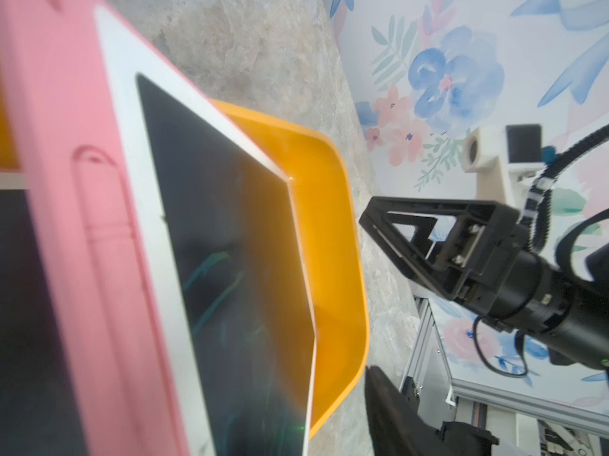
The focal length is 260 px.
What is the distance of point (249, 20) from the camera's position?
1.008ft

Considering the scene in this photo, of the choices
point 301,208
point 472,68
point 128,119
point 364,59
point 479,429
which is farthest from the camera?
point 364,59

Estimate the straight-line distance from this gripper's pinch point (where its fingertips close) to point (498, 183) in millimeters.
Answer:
201

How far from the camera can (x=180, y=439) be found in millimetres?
60

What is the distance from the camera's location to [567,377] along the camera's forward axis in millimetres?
589

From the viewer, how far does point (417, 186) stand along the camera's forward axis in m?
0.575

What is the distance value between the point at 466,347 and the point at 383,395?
78.7cm

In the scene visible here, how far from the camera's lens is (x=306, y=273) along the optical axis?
12.76 inches

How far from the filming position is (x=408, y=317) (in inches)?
22.98

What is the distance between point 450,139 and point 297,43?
1.079ft

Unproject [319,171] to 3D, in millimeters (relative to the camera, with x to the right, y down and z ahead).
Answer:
(16, -59, 291)

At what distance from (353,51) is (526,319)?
0.515m

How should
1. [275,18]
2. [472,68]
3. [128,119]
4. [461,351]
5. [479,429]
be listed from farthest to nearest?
1. [461,351]
2. [472,68]
3. [479,429]
4. [275,18]
5. [128,119]

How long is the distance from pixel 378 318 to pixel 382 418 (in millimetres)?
427

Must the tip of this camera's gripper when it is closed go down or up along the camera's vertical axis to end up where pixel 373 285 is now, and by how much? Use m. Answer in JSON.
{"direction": "down", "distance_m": 0.047}

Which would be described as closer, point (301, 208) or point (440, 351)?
point (301, 208)

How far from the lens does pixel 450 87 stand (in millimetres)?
468

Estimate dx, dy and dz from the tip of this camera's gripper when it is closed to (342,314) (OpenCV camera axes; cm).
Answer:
(5.0, 4.8, 21.9)

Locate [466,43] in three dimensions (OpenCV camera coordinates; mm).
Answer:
(262, -282, 432)

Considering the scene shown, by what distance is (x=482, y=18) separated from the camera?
41.0 cm

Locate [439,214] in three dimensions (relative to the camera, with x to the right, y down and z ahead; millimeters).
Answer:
(94, -9, 183)

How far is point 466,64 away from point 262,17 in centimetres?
34.7

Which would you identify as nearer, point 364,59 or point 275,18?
point 275,18

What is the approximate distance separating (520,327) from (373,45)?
0.498 metres

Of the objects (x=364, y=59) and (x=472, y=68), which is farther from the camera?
(x=364, y=59)

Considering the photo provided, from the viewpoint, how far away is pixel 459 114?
0.480 metres

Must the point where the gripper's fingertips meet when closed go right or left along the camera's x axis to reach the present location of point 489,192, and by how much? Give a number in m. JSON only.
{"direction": "right", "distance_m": 0.150}
